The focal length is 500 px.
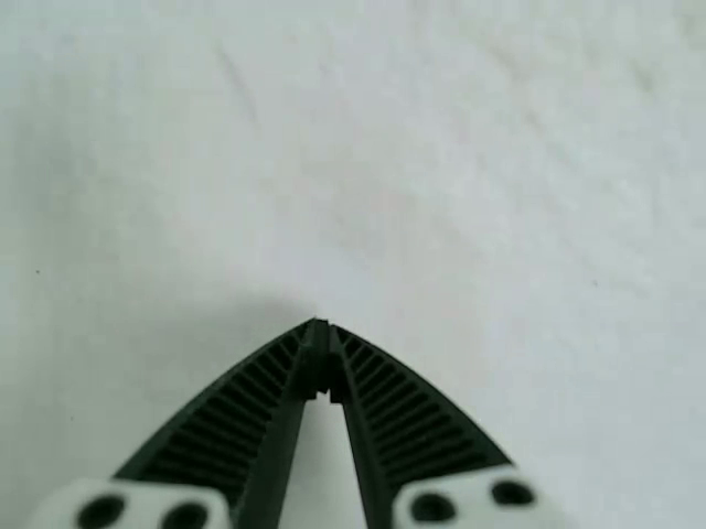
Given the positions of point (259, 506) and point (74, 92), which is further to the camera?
point (74, 92)

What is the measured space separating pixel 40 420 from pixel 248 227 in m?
0.084

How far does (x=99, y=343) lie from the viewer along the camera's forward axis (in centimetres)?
14.8

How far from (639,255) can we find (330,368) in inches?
3.44

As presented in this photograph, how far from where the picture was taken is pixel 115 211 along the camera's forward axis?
0.152 metres

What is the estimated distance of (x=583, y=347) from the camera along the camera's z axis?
0.133m

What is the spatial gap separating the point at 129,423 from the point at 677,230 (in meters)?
0.161

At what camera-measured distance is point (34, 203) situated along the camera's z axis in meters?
0.155

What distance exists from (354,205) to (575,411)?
0.266ft

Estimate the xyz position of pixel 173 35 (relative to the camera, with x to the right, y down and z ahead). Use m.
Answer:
(-0.056, -0.072, 0.157)

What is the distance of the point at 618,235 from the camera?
0.442 ft

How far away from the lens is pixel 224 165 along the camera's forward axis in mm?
150

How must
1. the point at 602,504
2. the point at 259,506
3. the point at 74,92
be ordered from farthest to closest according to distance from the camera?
the point at 74,92 → the point at 602,504 → the point at 259,506

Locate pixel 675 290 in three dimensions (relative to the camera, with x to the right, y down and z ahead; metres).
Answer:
(0.085, 0.007, 0.132)

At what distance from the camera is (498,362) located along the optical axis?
13.4 cm

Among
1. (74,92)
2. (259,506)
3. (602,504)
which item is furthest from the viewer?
(74,92)

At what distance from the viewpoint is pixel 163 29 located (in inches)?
6.20

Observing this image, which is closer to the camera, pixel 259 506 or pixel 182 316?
pixel 259 506

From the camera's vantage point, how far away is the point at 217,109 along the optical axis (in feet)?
0.500

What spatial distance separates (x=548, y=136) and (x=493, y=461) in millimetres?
94

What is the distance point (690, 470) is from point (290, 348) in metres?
0.106

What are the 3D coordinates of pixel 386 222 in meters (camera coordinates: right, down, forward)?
(0.010, -0.012, 0.142)
